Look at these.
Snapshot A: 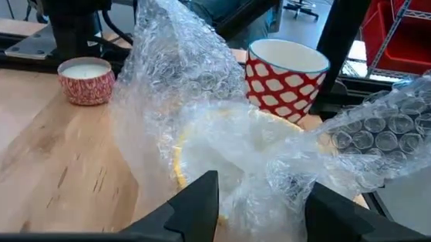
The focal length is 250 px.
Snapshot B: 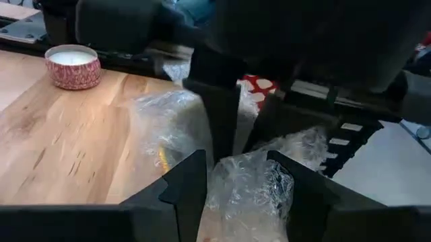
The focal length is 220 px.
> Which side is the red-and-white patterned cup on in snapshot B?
left
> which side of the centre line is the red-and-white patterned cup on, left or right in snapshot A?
right
